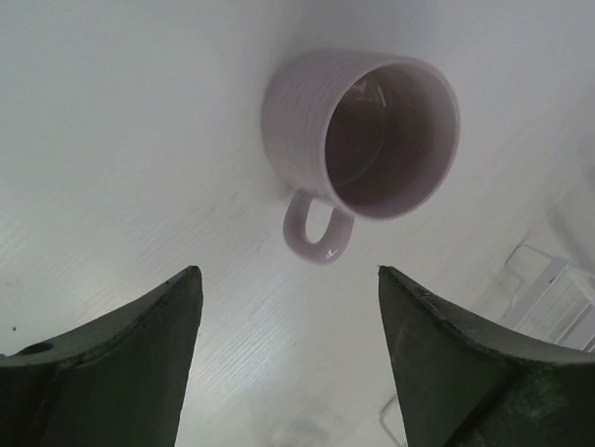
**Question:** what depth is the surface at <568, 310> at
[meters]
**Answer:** 0.503 meters from the camera.

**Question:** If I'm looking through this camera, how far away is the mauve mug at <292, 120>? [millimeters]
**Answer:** I'd say 218 millimeters.

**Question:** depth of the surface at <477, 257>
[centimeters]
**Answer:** Its depth is about 39.9 centimeters.

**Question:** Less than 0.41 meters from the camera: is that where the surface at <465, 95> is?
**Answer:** yes

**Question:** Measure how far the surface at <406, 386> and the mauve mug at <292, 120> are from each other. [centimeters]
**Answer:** That's roughly 15.4 centimeters.

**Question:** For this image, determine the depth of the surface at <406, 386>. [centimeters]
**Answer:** Roughly 11.3 centimeters from the viewpoint.

